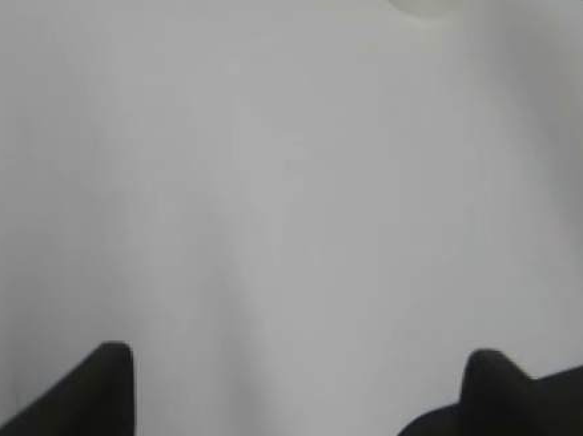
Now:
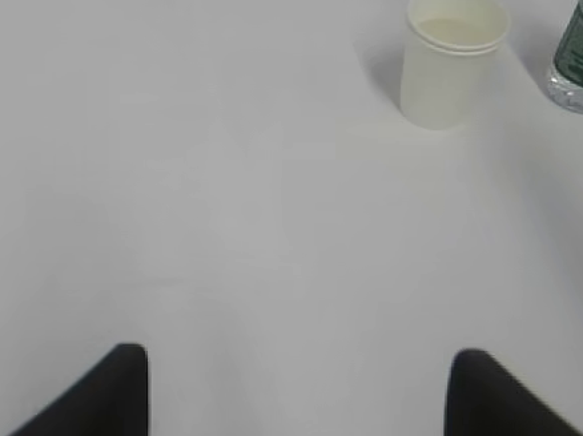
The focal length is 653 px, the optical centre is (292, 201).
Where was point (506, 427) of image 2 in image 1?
on the gripper
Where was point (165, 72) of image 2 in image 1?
out of view
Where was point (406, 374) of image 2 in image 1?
[387, 301]
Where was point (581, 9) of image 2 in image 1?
out of view
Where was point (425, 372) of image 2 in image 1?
[407, 299]
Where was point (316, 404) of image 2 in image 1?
[293, 336]
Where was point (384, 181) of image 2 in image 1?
[367, 82]
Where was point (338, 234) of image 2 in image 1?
[317, 145]
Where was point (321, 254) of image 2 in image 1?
[298, 169]
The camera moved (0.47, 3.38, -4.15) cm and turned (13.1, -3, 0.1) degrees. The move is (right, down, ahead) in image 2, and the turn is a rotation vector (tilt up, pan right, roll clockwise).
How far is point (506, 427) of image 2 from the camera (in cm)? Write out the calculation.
Same point in image 1: it moves with the camera, so can't triangulate
Depth by eye ≈ 9.2 cm
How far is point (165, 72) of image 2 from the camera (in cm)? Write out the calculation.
Same point in image 1: out of view, so can't triangulate
Depth by eye ≈ 52.2 cm
